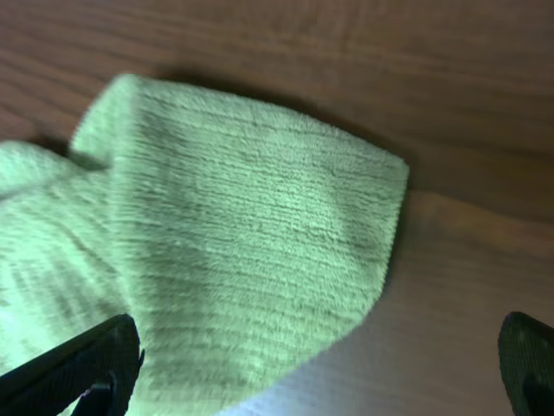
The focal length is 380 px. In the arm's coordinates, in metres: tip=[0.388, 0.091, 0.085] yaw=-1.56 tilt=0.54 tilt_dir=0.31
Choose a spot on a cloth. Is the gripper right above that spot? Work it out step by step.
Cloth: pixel (206, 224)
Spot straight below the gripper: (347, 292)
Gap right in the picture ≈ -0.071 m
Gap up in the picture ≈ 0.033 m
Picture right, in the arm's axes = (cos(yaw), sin(yaw)) = (cos(-1.56), sin(-1.56)) = (0.011, -1.000)
Picture up, in the arm's axes = (-sin(yaw), cos(yaw)) = (1.000, 0.011)
Move = gap right × picture right + gap up × picture up = -0.071 × (0.011, -1.000) + 0.033 × (1.000, 0.011) = (0.032, 0.071) m
New position = tip + move = (0.388, 0.091) + (0.032, 0.071) = (0.420, 0.162) m
Distance to move = √(0.032² + 0.071²) = 0.078 m
Lined up (within 0.02 m)? 0.078 ≥ 0.02, so no
